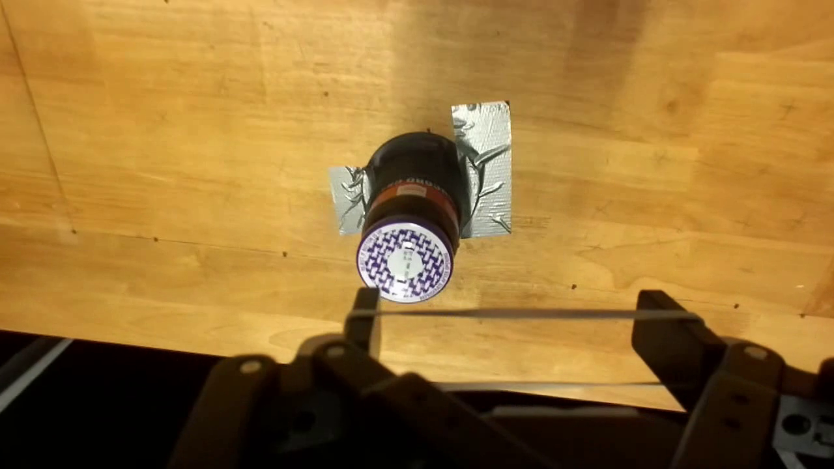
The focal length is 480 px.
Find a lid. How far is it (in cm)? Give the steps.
Position in the image: (404, 256)
Endpoints: (357, 259), (451, 259)
Span in pixels = 451 - 357 = 94 px
Real span ~ 6.4 cm
Depth = focal length * real span / span in pixels = 480 * 6.4 / 94 = 32.7 cm
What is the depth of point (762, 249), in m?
0.442
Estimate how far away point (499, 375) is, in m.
0.539
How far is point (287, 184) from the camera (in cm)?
45.0
